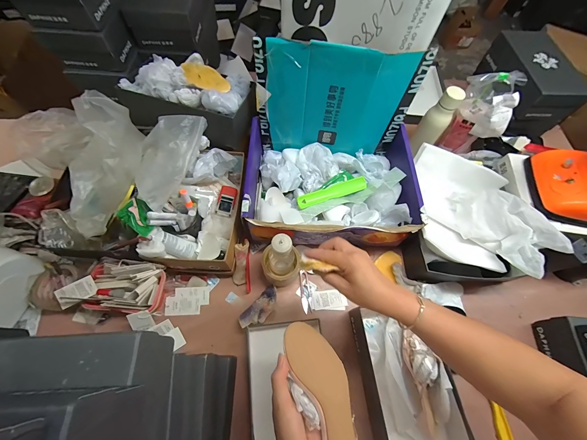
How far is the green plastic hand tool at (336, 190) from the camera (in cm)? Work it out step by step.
Edges: (297, 203), (366, 181)
Real size across the view ≈ 18.6 cm
Size in the image = sqrt((366 - 297)^2 + (203 - 181)^2) = 72 px
Focal length ≈ 260 px
Depth = focal length * real size / size in the image = 260 * 18.6 / 72 = 67.2 cm
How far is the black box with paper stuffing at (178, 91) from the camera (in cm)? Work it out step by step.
Edges: (119, 81), (253, 117)
Real size across the view ≈ 34.3 cm
Size in the image = sqrt((253 - 119)^2 + (117 - 81)^2) = 139 px
Depth = focal length * real size / size in the image = 260 * 34.3 / 139 = 64.2 cm
